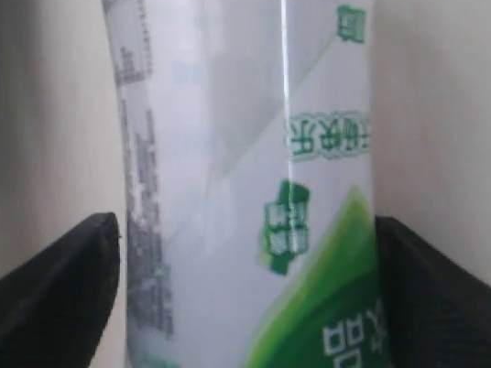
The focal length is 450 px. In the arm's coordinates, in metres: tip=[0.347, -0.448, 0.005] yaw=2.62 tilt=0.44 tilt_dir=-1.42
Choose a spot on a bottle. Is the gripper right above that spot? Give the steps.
Bottle: at (245, 158)
Spot straight below the gripper: (249, 247)
Error right in the picture ≈ 0.011 m
Error up in the picture ≈ 0.027 m
Picture right, in the arm's axes = (cos(yaw), sin(yaw)) = (cos(2.62), sin(2.62)) = (-0.867, 0.498)
Picture up, in the arm's axes = (-sin(yaw), cos(yaw)) = (-0.498, -0.867)
Move = error right × picture right + error up × picture up = 0.011 × (-0.867, 0.498) + 0.027 × (-0.498, -0.867) = (-0.023, -0.018) m
New position = tip + move = (0.347, -0.448) + (-0.023, -0.018) = (0.324, -0.466) m
Length of the move = √((-0.023)² + (-0.018)²) = 0.029 m
Lined up (within 0.02 m)? 0.029 ≥ 0.02, so no
